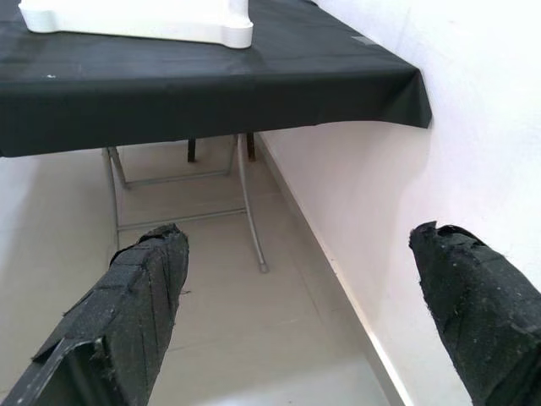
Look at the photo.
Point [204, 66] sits 508 mm from the camera.
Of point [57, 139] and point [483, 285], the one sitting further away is point [57, 139].
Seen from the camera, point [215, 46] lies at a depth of 583 mm.
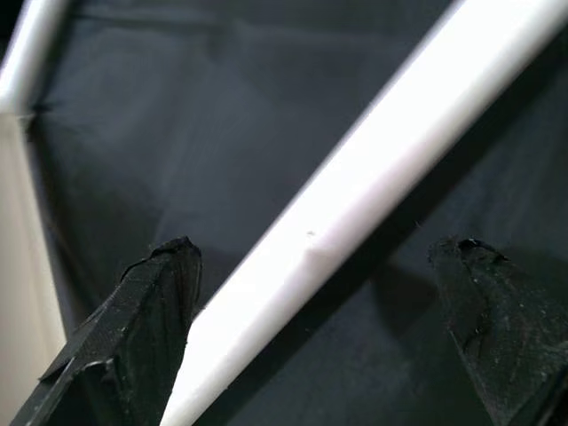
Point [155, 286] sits 75 mm from the camera.
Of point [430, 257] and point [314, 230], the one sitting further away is point [314, 230].
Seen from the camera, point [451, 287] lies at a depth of 90 mm.
